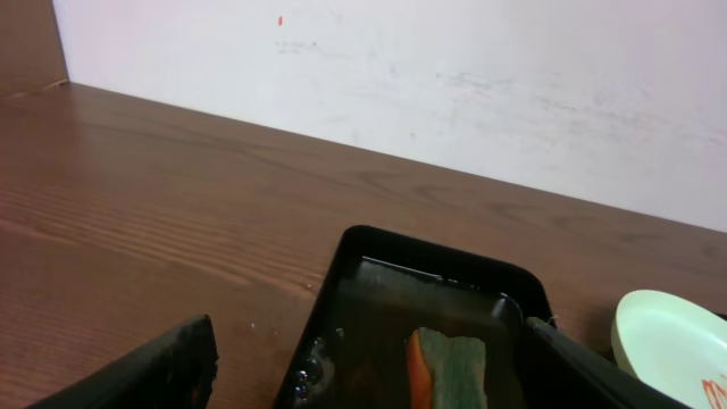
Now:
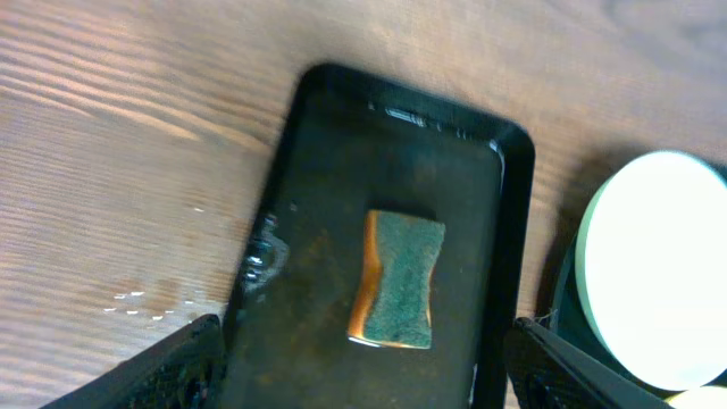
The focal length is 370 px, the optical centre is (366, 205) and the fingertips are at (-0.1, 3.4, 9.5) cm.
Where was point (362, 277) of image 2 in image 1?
[412, 399]
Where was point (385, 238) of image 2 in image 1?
[431, 350]
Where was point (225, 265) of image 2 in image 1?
[268, 390]
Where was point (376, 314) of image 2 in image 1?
out of view
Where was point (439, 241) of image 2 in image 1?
[482, 354]
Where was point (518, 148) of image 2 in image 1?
[527, 285]
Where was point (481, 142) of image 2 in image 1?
[493, 292]
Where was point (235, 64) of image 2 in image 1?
[289, 242]
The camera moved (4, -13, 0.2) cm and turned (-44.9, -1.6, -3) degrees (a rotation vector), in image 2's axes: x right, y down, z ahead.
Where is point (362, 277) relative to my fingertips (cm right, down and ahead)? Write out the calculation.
In image 1: (412, 399)
Lens distortion: small
Without the rotation = (412, 399) rotated by (44.9, 1.6, 3) degrees = (417, 93)
Disparity in y = 93 - 277 = -184 px
Pixels from centre = 93 - 205 = -112 px
Depth = (focal length * move down - pixels from centre * move ahead) / disparity = (370 * (-13) - (-112) * 0.2) / (-184) = (-4810 - (-22.4)) / (-184) = -4787.6 / (-184) = 26.0 cm
Right of the camera = (x - centre x) * depth / focal length = (362 - 366) * 26.0 / 370 = -0.3 cm
Down from the camera = (y - centre y) * depth / focal length = (277 - 205) * 26.0 / 370 = 5.1 cm
Offset = (right, down, depth) - fingertips = (-0.3, 5.1, 26.0) - (-0.1, 3.4, 9.5) = (-0.2, 1.7, 16.5) cm
Would closing now pinch that exact spot? no
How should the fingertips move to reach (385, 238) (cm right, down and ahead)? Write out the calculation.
In image 1: (431, 350)
Lens distortion: small
Without the rotation = (431, 350) rotated by (44.9, 1.6, 3) degrees = (443, 48)
Disparity in y = 48 - 238 = -190 px
Pixels from centre = 48 - 205 = -157 px
Depth = (focal length * move down - pixels from centre * move ahead) / disparity = (370 * (-13) - (-157) * 0.2) / (-190) = (-4810 - (-31.4)) / (-190) = -4778.6 / (-190) = 25.2 cm
Right of the camera = (x - centre x) * depth / focal length = (385 - 366) * 25.2 / 370 = 1.3 cm
Down from the camera = (y - centre y) * depth / focal length = (238 - 205) * 25.2 / 370 = 2.2 cm
Offset = (right, down, depth) - fingertips = (1.3, 2.2, 25.2) - (-0.1, 3.4, 9.5) = (1.4, -1.2, 15.7) cm
Would closing now pinch that exact spot? no
